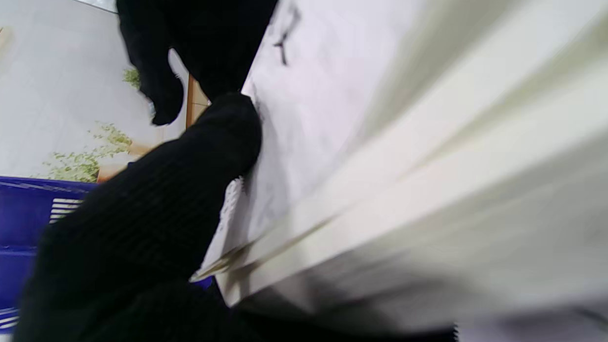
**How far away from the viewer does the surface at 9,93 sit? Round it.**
About 60 centimetres from the camera.

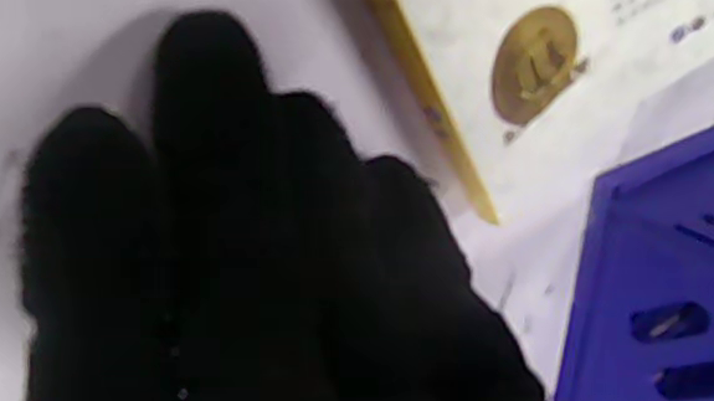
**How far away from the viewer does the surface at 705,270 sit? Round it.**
About 19 centimetres from the camera.

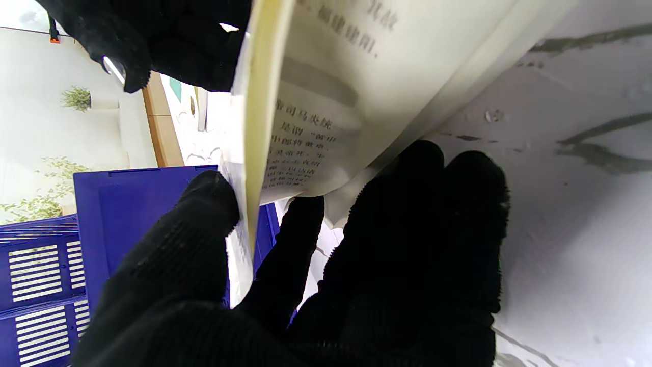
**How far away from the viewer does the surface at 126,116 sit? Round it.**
About 79 centimetres from the camera.

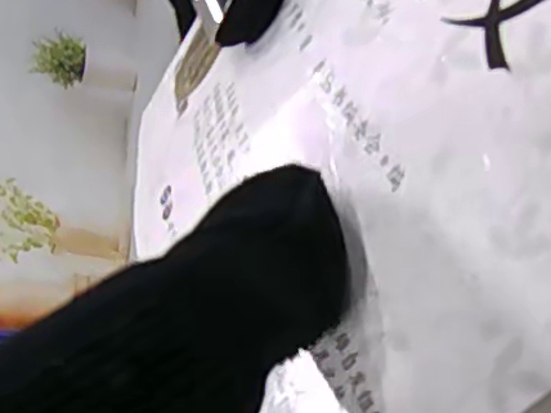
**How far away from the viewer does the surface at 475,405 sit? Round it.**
About 8 centimetres from the camera.

